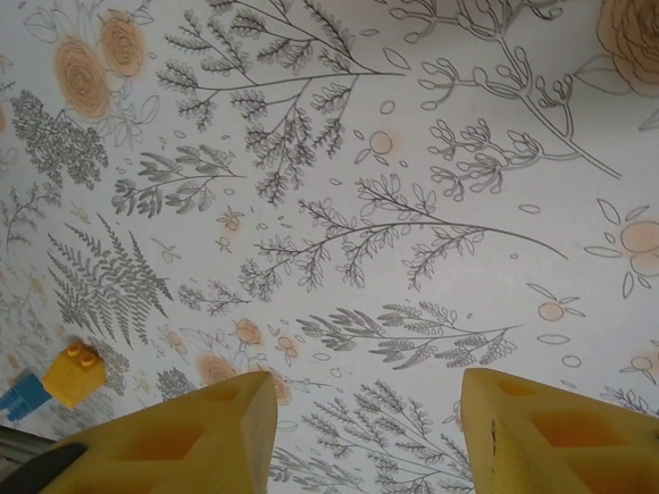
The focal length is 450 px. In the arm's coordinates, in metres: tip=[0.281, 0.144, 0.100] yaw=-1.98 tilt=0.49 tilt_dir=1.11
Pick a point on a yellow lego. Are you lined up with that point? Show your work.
Yellow lego: pixel (76, 374)
Where the gripper would land: (477, 230)
Gap right in the picture ≈ -0.294 m
Gap up in the picture ≈ -0.176 m
Picture right, in the arm's axes = (cos(yaw), sin(yaw)) = (cos(-1.98), sin(-1.98)) = (-0.398, -0.917)
Picture up, in the arm's axes = (-sin(yaw), cos(yaw)) = (0.917, -0.398)
Move = gap right · picture right + gap up · picture up = -0.294 · (-0.398, -0.917) + (-0.176) · (0.917, -0.398) = (-0.044, 0.340) m
New position = tip + move = (0.281, 0.144) + (-0.044, 0.340) = (0.237, 0.484) m
Distance to move = √((-0.044)² + 0.340²) = 0.343 m
Lined up (within 0.02 m)? 0.343 ≥ 0.02, so no
